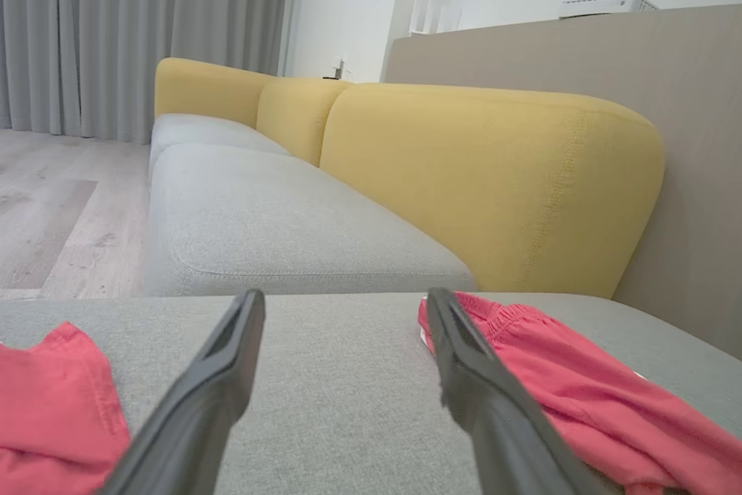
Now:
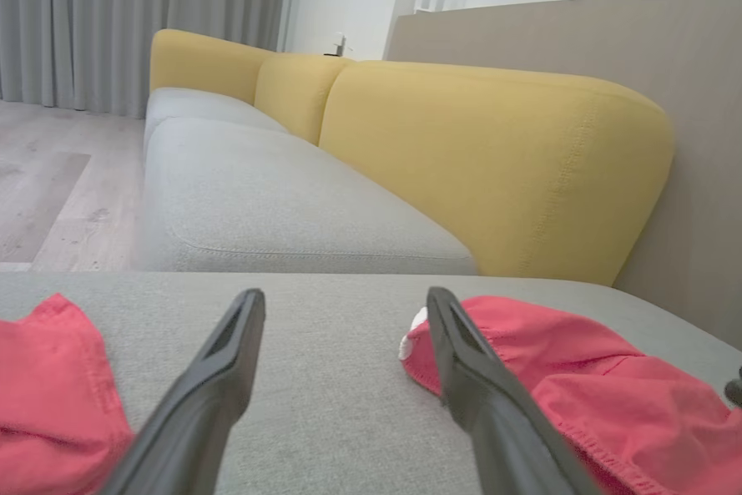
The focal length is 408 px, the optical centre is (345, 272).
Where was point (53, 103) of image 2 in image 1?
[60, 132]
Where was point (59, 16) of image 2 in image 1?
[66, 47]
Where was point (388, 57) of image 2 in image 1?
[385, 79]
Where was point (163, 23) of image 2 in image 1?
[166, 50]
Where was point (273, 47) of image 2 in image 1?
[274, 71]
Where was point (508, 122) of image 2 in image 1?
[501, 140]
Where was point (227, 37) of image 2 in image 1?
[229, 62]
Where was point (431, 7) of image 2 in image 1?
[426, 29]
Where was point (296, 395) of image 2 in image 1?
[293, 414]
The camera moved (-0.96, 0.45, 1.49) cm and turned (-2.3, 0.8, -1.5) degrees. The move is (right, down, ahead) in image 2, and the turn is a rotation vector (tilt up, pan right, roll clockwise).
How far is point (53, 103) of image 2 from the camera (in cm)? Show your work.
Same point in image 1: (60, 132)
Lens distortion: too large to triangulate
Depth ≈ 287.3 cm
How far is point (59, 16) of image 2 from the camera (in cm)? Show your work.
Same point in image 1: (66, 47)
Lens distortion: too large to triangulate
Depth ≈ 266.7 cm
